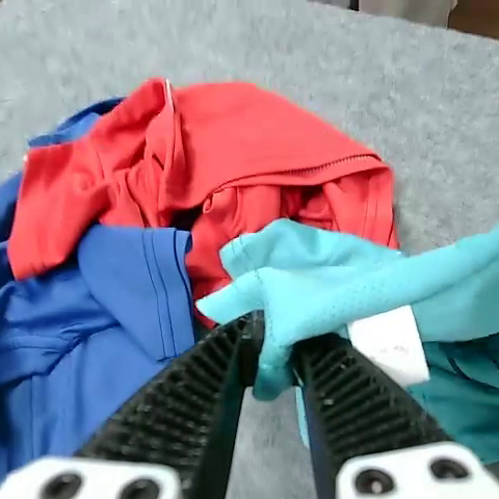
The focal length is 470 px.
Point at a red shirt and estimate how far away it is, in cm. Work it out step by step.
Location: (216, 160)
Edges: (22, 183), (392, 197)
Size in pixels = sqrt((392 - 22)**2 + (197 - 183)**2) = 370 px
Real size ~ 26.8 cm
Distance = focal length * real size / size in pixels = 470 * 26.8 / 370 = 34.0 cm
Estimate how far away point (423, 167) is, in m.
0.36
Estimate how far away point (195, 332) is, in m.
0.31
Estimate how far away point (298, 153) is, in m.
0.34
